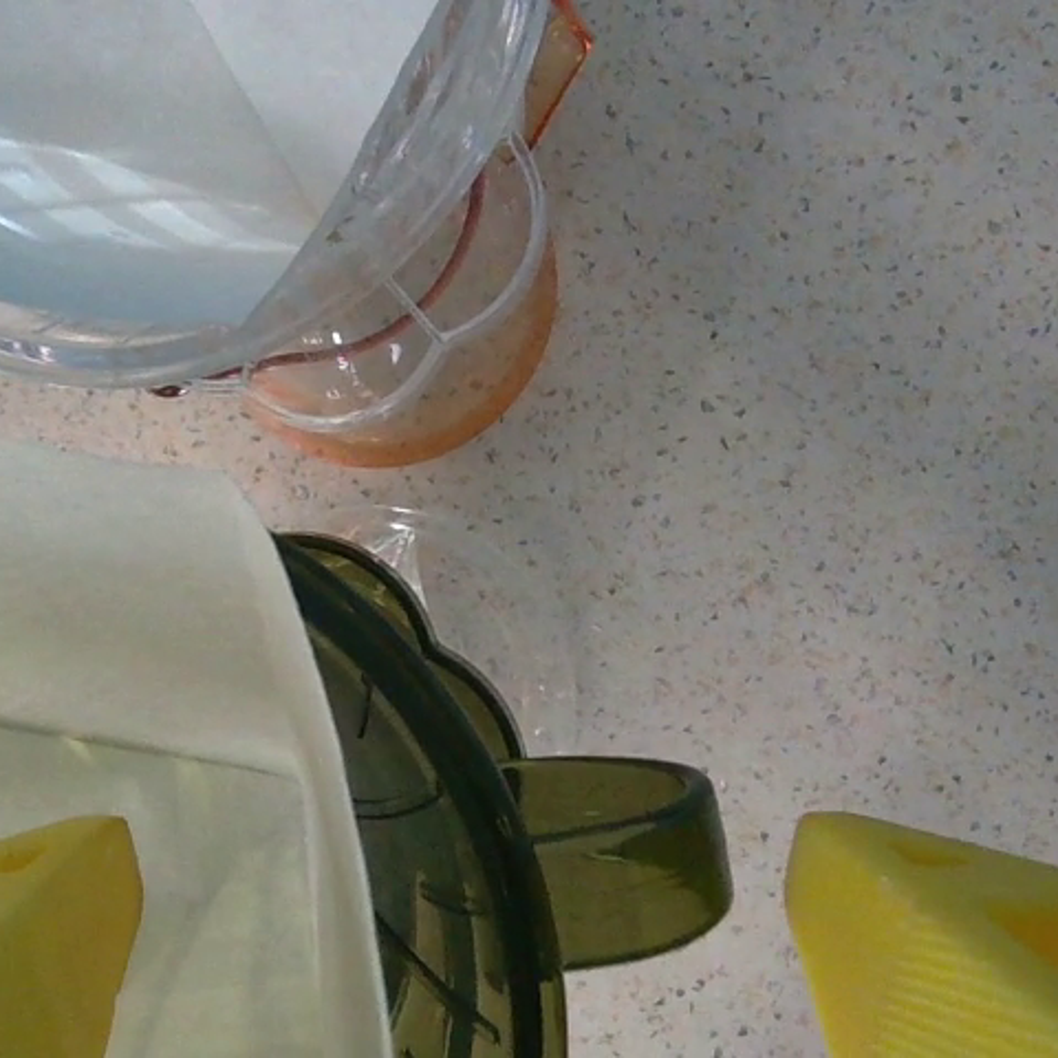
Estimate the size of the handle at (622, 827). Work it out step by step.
Actual span ≈ 2.0 cm
Edges: (600, 759), (663, 951)
Apparent span = √((663 − 600)² + (951 − 759)²) = 202 px
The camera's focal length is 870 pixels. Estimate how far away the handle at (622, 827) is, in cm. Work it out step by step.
Distance = focal length × actual span ÷ apparent span = 870 × 2.0 ÷ 202 = 8.6 cm
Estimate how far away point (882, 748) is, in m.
0.25
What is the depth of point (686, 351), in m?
0.26
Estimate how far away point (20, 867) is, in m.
0.08
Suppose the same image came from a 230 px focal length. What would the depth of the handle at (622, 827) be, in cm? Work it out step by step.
Distance = focal length × actual span ÷ apparent span = 230 × 2.0 ÷ 202 = 2.3 cm
